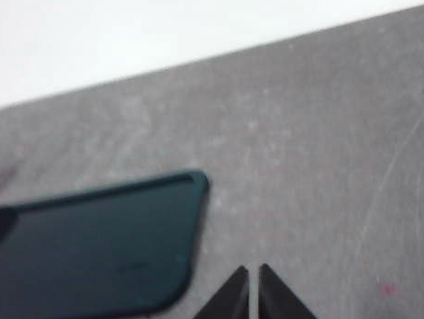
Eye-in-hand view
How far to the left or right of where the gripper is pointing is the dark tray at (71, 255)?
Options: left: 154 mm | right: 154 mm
left: 154 mm
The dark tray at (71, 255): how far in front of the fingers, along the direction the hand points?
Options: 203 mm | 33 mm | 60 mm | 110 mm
203 mm
